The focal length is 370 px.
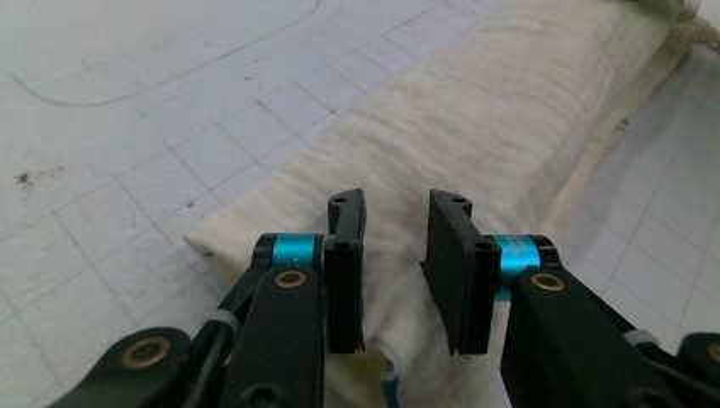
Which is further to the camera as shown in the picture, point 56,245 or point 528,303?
point 56,245

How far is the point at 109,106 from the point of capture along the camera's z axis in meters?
0.142

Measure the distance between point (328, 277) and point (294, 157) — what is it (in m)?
0.071

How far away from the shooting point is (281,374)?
0.050 meters

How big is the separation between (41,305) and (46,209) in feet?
0.105

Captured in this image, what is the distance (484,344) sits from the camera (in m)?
0.075

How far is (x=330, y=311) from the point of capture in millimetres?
76

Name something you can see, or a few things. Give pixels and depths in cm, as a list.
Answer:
- cream towel [476,145]: 13.0 cm

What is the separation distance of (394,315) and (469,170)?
0.184 ft

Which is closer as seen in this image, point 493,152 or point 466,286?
point 466,286

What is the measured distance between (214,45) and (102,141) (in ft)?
0.224

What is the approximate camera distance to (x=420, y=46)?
191 mm

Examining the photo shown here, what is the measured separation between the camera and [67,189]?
0.120 meters

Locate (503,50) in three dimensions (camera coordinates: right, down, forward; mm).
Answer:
(70, -75, 180)

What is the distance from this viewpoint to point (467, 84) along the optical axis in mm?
162

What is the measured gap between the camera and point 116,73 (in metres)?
0.151

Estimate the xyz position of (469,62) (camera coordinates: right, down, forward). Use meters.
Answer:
(0.052, -0.067, 0.174)

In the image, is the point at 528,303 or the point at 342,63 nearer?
the point at 528,303
